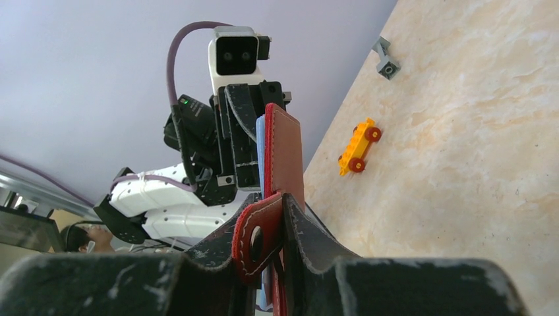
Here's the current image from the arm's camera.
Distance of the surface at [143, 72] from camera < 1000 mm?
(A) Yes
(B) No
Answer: A
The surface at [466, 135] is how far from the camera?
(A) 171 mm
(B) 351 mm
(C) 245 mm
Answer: B
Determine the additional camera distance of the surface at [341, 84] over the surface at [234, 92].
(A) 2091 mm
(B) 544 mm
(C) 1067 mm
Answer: B
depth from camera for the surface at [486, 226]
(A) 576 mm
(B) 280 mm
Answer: B
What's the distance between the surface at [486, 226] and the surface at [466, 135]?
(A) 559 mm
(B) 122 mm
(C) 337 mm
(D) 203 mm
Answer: B
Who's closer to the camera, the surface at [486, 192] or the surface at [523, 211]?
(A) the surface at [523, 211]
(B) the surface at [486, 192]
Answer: A
